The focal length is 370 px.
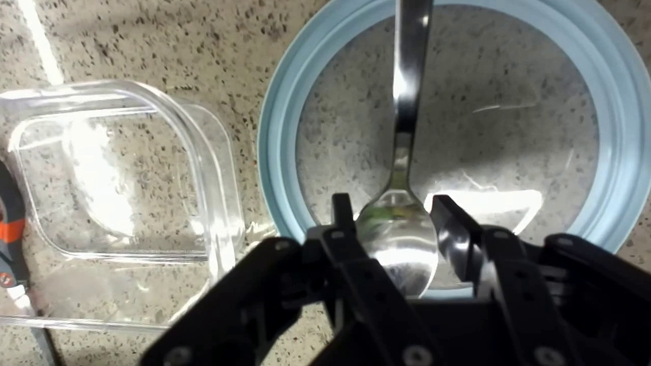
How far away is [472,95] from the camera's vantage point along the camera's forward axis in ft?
0.619

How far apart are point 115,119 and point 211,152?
0.066 meters

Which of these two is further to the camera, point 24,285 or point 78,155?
point 24,285

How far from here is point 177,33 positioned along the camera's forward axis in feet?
0.700

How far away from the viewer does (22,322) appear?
0.292m

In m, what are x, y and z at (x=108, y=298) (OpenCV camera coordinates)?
(-0.163, 0.085, 0.277)

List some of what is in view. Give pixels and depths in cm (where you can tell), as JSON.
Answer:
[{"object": "blue plate", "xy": [279, 132], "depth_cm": 20.4}, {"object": "spoon", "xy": [403, 160]}, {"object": "counter", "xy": [213, 51], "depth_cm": 21.2}, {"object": "clear container", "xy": [199, 162]}]

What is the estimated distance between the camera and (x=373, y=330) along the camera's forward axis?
0.251 feet

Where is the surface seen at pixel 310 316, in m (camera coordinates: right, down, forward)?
(-0.012, 0.089, 0.249)

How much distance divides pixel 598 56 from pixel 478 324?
144 mm

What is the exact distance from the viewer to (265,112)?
0.652ft

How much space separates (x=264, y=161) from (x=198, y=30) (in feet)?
0.274

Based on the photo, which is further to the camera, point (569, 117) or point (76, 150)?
point (76, 150)

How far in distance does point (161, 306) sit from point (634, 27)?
0.321 metres

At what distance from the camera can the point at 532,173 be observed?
0.193m

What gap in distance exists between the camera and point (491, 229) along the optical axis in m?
0.130

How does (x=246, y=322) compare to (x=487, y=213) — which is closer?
(x=246, y=322)

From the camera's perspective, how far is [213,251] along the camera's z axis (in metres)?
0.243
